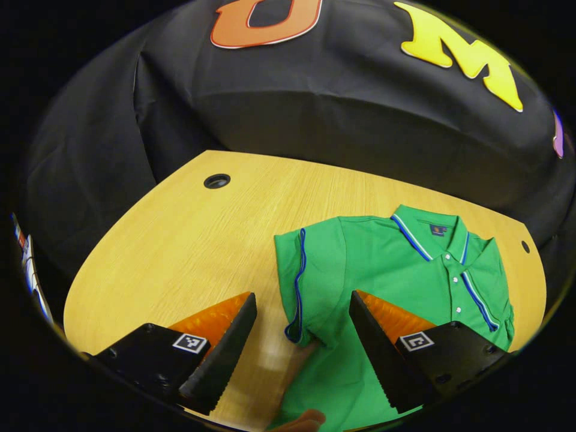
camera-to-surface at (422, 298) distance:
168 mm.
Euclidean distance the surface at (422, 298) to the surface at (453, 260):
105 mm.
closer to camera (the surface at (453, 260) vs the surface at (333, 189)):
The surface at (453, 260).
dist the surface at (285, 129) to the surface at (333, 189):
182 mm.
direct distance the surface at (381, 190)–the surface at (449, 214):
166 mm.
